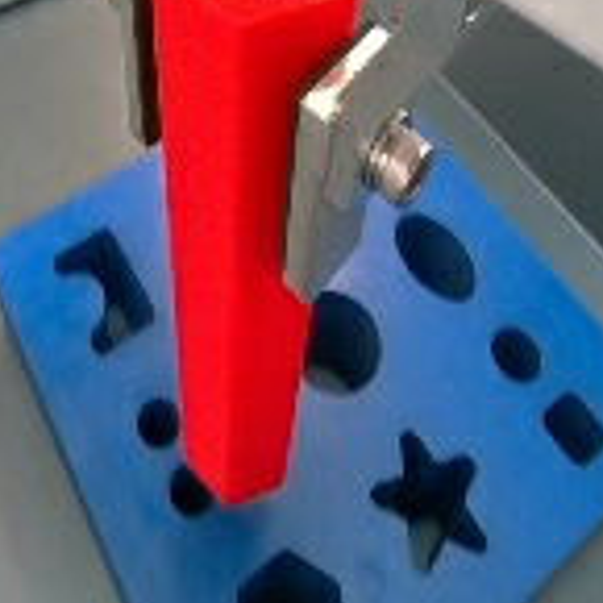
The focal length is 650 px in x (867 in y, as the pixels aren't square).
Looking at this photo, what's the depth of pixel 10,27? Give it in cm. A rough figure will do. 44
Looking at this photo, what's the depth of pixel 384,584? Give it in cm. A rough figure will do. 25
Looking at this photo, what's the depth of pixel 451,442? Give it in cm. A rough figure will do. 28
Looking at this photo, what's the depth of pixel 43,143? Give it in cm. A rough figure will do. 40
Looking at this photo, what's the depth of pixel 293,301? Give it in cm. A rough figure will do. 17
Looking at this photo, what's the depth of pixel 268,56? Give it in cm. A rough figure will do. 12
